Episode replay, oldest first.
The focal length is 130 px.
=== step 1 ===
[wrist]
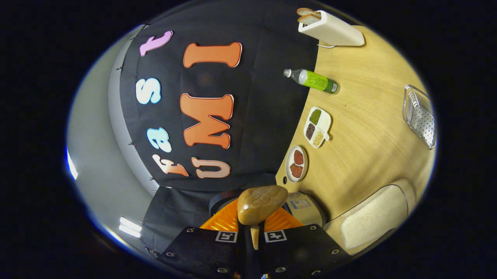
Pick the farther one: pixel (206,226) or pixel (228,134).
pixel (228,134)
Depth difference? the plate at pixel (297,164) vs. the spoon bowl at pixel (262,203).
52.4 cm
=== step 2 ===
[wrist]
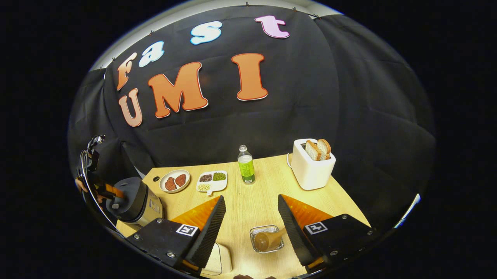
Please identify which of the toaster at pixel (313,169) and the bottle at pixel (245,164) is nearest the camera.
the toaster
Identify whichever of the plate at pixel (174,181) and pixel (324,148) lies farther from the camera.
the plate at pixel (174,181)
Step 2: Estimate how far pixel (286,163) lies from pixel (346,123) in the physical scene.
49.9 cm
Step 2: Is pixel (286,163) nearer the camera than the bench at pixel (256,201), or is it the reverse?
the bench at pixel (256,201)
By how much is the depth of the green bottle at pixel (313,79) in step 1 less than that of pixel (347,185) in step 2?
31.5 cm
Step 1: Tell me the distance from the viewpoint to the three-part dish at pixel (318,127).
46.4 cm
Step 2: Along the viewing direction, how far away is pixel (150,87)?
50.4 cm
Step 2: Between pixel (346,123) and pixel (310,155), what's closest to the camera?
pixel (310,155)
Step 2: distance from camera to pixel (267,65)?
55.2 cm
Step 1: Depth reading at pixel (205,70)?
51.0 cm
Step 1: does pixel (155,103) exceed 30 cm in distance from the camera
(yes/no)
yes
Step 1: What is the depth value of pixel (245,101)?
61.7 cm
